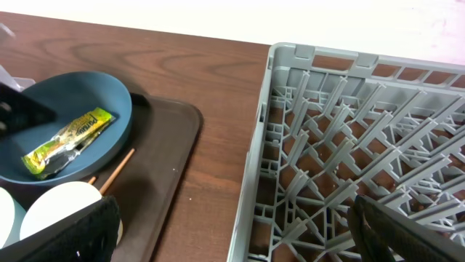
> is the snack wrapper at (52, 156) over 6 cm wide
no
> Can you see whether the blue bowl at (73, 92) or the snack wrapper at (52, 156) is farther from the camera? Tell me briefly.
The blue bowl is the more distant one.
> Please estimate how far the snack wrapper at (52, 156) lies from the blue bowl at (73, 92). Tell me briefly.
I get 12.3 cm.
